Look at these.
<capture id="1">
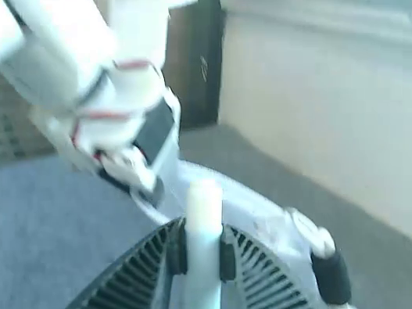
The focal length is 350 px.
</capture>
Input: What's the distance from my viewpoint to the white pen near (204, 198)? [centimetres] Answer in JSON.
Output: {"estimate_cm": 12.2}
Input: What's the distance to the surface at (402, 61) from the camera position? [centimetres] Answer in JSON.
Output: {"estimate_cm": 44.6}
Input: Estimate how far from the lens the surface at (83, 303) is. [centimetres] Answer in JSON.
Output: {"estimate_cm": 8.6}
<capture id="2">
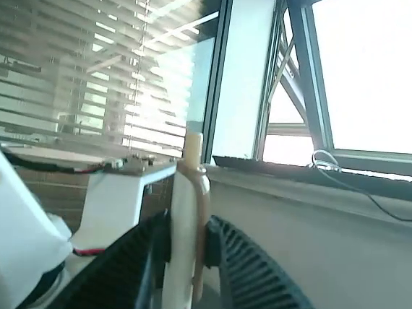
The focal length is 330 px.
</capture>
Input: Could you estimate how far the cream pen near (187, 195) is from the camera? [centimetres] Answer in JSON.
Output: {"estimate_cm": 11.4}
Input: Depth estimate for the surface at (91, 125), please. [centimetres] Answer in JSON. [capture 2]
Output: {"estimate_cm": 59.6}
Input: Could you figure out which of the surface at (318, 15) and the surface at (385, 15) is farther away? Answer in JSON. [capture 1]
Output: {"estimate": "surface at (318, 15)"}
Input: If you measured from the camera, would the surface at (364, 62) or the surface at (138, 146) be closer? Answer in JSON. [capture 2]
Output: {"estimate": "surface at (138, 146)"}
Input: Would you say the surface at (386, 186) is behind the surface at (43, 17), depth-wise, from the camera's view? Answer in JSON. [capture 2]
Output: {"estimate": false}
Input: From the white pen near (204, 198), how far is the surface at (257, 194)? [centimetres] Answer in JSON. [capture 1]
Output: {"estimate_cm": 44.8}
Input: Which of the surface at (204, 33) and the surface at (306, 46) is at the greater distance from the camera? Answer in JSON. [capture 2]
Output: {"estimate": "surface at (306, 46)"}
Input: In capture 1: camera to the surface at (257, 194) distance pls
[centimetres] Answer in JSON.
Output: {"estimate_cm": 55.9}
